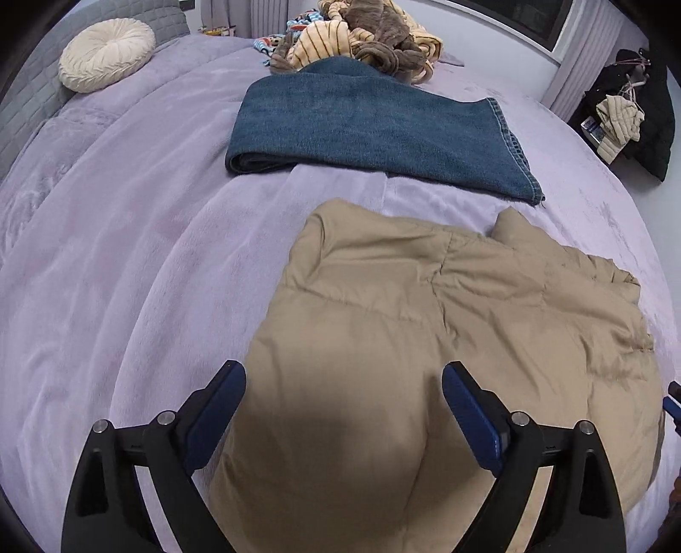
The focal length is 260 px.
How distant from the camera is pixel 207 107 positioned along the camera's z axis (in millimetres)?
286

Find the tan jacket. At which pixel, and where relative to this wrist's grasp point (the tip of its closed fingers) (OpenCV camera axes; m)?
(447, 340), offset (0.066, -0.003, 0.023)

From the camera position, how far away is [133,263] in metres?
0.18

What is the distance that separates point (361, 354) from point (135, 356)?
160mm

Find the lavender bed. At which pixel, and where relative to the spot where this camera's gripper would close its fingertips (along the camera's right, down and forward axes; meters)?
[127,255], offset (-0.196, -0.066, 0.050)

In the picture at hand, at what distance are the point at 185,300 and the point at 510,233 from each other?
28.2cm

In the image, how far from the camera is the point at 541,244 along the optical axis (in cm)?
18.7

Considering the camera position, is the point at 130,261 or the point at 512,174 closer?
the point at 130,261

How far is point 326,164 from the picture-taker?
0.26m

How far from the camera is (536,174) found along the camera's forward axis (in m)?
0.35

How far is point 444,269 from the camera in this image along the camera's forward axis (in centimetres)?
18.7

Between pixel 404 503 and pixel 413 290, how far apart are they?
0.442ft

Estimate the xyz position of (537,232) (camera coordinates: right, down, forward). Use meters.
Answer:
(0.186, -0.054, 0.195)

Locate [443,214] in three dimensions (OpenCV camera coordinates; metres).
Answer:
(0.108, -0.079, 0.256)

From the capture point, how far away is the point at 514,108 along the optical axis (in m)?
0.53

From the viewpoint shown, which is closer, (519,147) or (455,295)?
(455,295)

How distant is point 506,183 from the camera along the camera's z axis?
281 mm

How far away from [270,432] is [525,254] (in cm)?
23.3

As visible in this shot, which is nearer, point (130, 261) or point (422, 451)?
point (422, 451)
